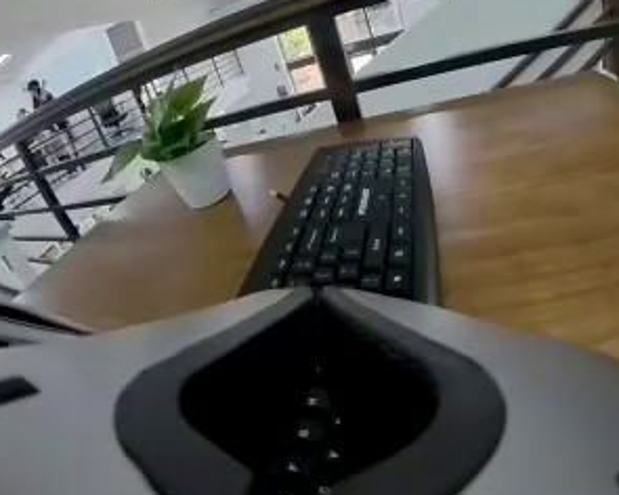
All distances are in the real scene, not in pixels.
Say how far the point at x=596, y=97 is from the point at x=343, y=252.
47.7 cm
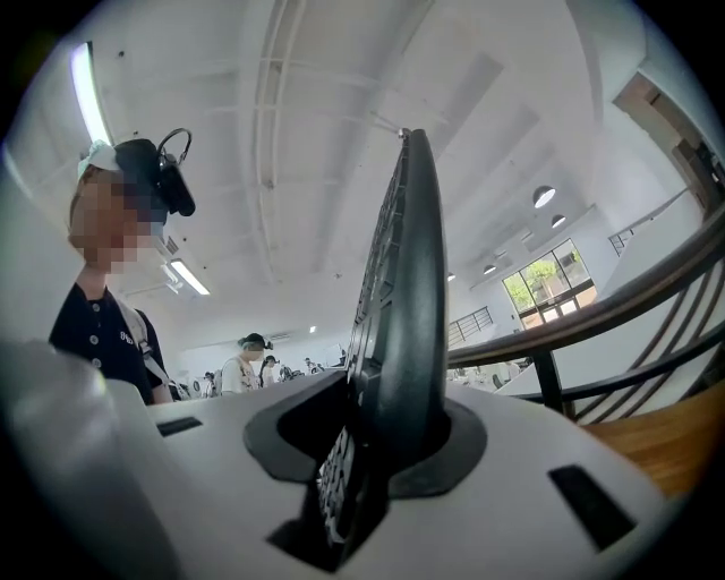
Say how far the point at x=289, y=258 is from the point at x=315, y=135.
256.2 cm
